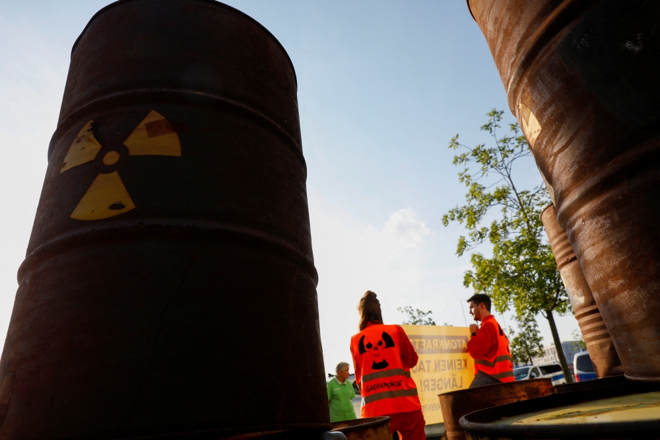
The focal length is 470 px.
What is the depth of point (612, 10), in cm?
100.1
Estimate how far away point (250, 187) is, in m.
0.99
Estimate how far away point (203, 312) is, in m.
0.87
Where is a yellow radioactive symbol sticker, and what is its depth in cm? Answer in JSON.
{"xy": [111, 183], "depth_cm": 94.2}
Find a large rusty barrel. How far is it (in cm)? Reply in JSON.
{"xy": [581, 298], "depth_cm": 208.8}
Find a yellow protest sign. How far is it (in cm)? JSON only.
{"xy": [439, 365], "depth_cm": 397.5}
